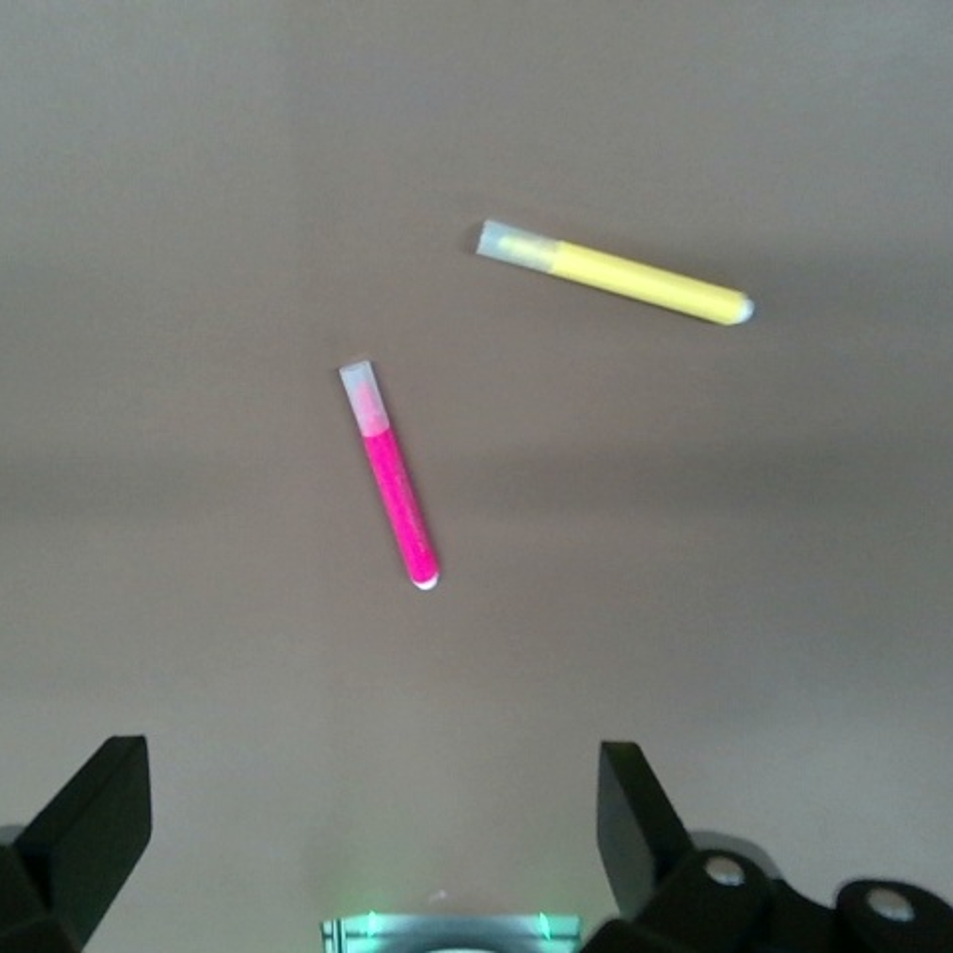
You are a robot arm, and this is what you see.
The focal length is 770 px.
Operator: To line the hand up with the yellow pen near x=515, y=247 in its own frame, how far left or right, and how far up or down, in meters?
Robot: It's 0.050 meters to the right and 0.143 meters up.
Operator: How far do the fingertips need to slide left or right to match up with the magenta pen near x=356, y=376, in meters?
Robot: 0.025 meters to the left, approximately.
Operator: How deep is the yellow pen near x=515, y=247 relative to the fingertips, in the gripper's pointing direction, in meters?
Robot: Around 0.204 meters to go.
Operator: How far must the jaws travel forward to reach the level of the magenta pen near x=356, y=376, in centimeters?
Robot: Close to 22.8 centimeters.
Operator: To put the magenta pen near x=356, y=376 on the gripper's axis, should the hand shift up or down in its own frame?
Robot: The gripper should go up.
